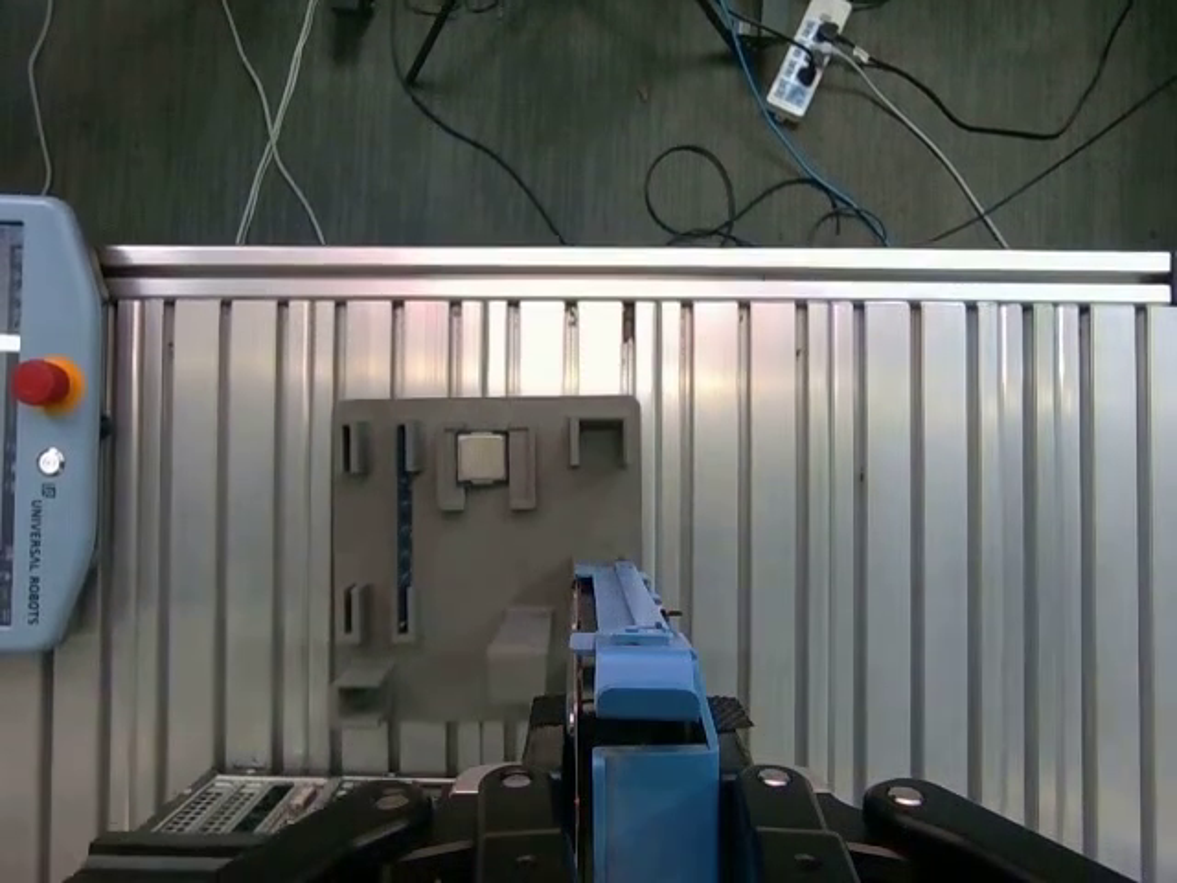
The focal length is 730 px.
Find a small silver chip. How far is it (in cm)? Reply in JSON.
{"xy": [480, 449], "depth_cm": 48.5}
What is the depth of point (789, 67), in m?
1.34
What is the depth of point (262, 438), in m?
0.50
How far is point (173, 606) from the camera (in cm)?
49.9
